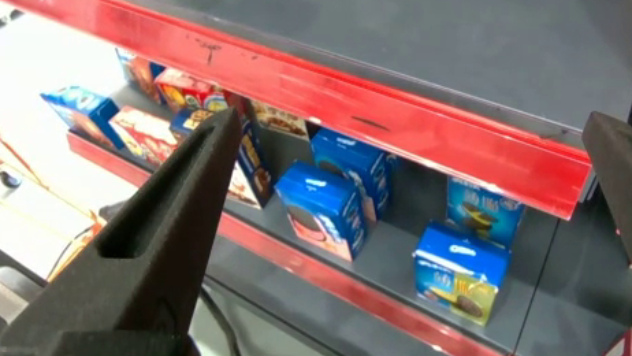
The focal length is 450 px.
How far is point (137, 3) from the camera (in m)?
0.351
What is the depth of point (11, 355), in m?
0.061
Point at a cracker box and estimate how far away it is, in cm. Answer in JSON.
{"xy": [320, 197], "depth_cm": 56.7}
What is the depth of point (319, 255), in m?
0.653
